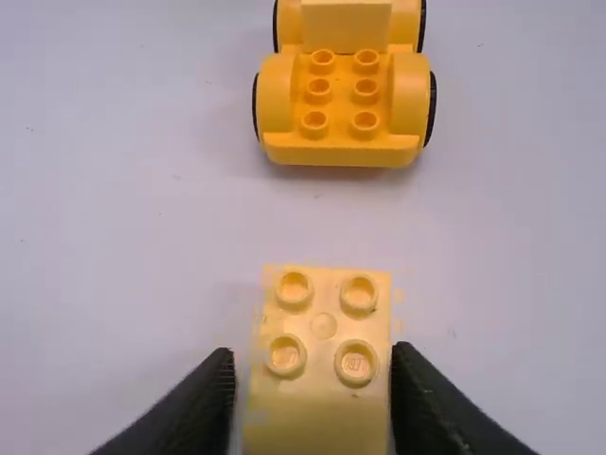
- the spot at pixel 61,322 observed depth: 0.12 m.
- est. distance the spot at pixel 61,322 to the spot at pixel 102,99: 0.11 m.
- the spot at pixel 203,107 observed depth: 0.16 m.
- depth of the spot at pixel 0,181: 0.15 m.
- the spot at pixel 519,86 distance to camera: 0.16 m.
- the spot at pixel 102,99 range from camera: 0.17 m.
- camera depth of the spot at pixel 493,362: 0.10 m.
